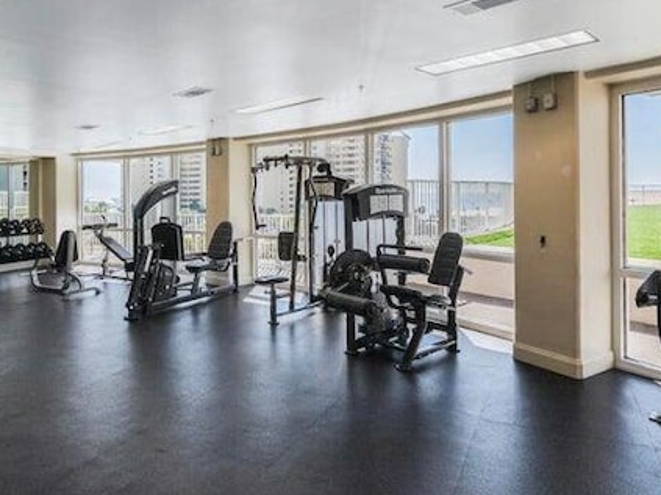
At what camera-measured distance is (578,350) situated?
3.92 meters

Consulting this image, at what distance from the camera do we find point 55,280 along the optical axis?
9597mm

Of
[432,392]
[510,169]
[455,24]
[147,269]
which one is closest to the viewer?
[455,24]

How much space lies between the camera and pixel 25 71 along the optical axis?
13.6ft

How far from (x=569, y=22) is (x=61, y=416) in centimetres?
396

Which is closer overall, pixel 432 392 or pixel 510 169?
pixel 432 392

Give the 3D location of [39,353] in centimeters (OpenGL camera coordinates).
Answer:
(-264, -96, -506)

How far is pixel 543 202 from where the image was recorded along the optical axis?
13.4 ft

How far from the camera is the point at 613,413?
3304 mm

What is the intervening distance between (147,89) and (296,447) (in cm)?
344

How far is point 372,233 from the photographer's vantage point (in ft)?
18.3

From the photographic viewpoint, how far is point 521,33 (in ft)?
9.74

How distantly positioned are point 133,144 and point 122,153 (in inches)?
49.5

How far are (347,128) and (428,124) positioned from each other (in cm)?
128

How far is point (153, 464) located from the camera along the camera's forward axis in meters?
2.89

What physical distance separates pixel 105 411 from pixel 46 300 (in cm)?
488

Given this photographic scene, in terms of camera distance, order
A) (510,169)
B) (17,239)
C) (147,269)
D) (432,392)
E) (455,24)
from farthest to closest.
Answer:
1. (17,239)
2. (147,269)
3. (510,169)
4. (432,392)
5. (455,24)

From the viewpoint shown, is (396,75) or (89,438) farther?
(396,75)

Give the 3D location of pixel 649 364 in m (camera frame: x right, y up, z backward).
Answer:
(2.56, -0.94, -3.94)

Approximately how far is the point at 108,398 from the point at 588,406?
3.33m

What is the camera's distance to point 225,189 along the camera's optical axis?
8.17 metres

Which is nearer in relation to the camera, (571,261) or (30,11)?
(30,11)

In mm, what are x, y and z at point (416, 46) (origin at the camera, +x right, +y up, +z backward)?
(567, 1319, -3271)
